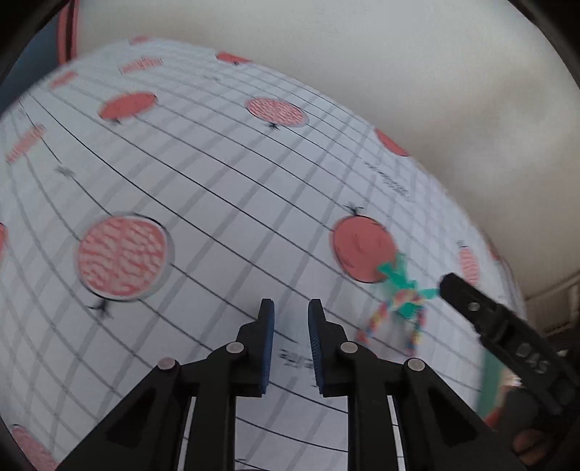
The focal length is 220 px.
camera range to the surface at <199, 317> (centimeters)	11.6
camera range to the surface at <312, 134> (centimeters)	22.3
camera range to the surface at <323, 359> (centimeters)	7.3
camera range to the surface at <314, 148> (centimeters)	21.2
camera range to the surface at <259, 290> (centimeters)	13.4
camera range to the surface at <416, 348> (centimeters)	15.4
